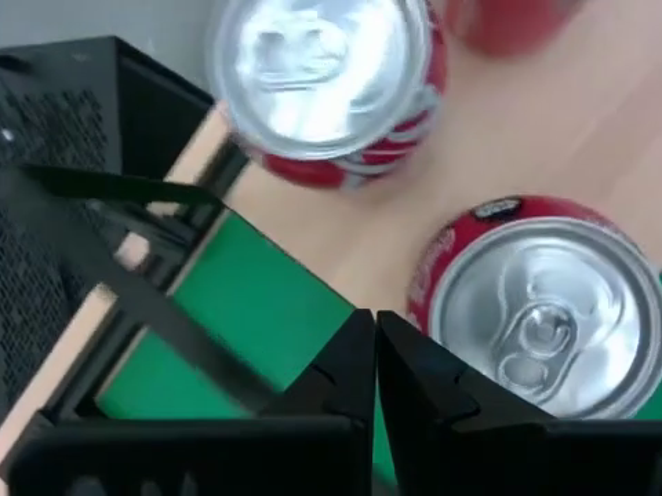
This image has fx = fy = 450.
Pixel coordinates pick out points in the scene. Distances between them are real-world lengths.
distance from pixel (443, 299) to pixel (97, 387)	27 cm
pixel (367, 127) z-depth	11 cm
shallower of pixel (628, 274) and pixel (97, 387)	pixel (628, 274)
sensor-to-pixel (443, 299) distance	11 cm
